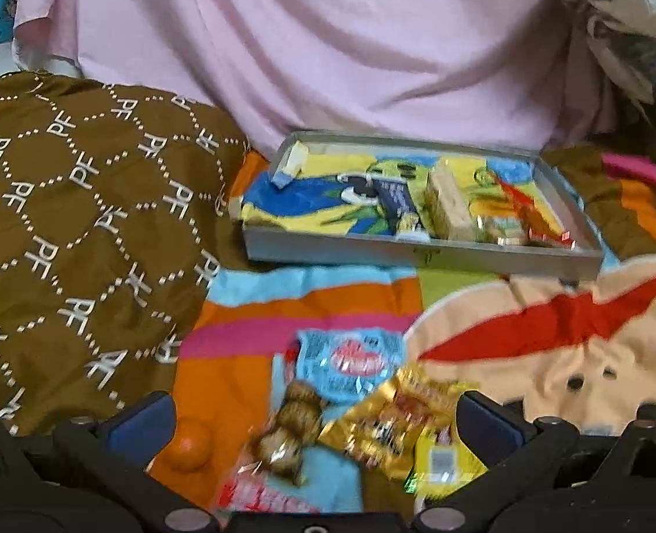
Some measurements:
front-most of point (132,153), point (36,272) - Point (36,272)
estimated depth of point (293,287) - 40 cm
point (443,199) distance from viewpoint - 43 cm
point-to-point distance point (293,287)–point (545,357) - 23 cm
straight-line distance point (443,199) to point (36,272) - 39 cm
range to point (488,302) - 36 cm
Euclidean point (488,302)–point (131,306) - 30 cm
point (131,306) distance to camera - 31 cm
